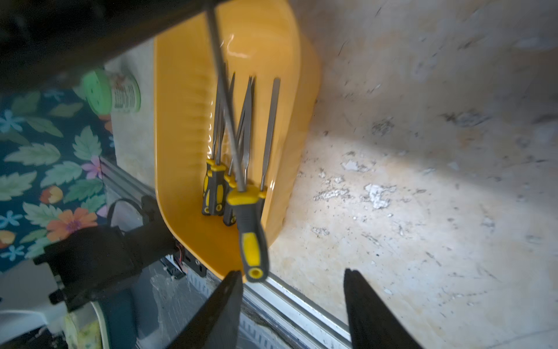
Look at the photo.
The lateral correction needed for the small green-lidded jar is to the left.
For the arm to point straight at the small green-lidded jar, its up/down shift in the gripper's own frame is 0.06 m up.
